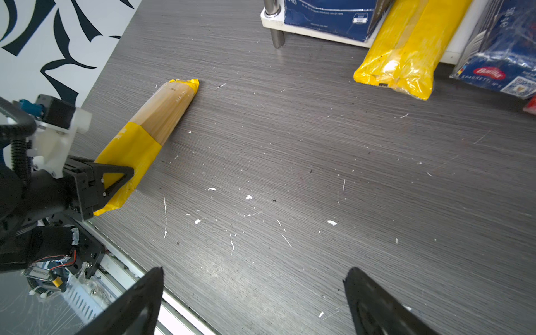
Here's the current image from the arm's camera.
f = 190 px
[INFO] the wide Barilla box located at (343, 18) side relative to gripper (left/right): Right
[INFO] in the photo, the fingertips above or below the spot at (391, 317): Above
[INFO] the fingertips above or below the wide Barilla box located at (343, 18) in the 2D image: Below
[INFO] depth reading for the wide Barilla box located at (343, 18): 9.8 in
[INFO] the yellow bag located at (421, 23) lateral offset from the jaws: 7.7 in right
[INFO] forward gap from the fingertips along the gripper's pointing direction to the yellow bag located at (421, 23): 8.0 in
